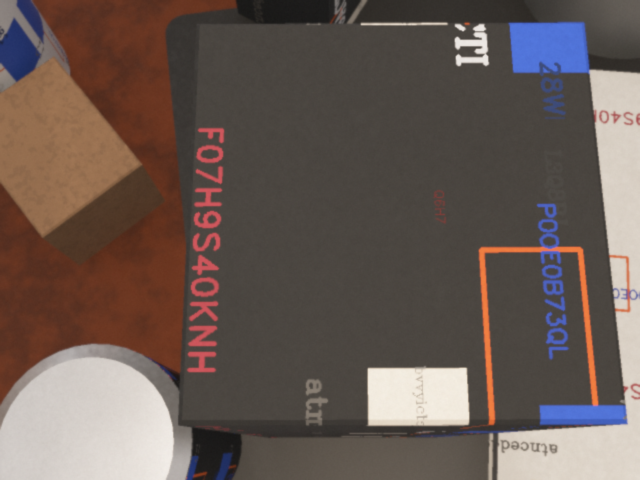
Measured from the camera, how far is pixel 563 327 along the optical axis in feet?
0.402

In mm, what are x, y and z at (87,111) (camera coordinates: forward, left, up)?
(309, 96, 53)

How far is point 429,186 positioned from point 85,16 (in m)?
0.300

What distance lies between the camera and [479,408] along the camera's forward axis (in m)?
0.119

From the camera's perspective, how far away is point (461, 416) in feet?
0.390

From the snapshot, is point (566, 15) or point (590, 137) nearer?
point (590, 137)

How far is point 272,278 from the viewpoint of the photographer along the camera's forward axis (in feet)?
0.410

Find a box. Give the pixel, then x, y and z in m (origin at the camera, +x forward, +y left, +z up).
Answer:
[69,165], at (0.302, 0.101, 0.030)

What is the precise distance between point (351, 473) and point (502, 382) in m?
0.211

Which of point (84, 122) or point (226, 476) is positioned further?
point (84, 122)

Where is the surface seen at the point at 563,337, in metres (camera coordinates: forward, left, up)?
(0.122, -0.040, -0.016)

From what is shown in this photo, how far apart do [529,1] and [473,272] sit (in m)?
0.286

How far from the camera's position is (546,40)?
0.448 feet

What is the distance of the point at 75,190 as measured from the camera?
0.299m

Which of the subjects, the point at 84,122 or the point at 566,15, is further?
the point at 566,15

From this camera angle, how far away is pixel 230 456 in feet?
0.911

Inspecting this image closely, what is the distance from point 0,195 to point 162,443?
20.7 cm

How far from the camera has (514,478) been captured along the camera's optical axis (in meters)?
0.298
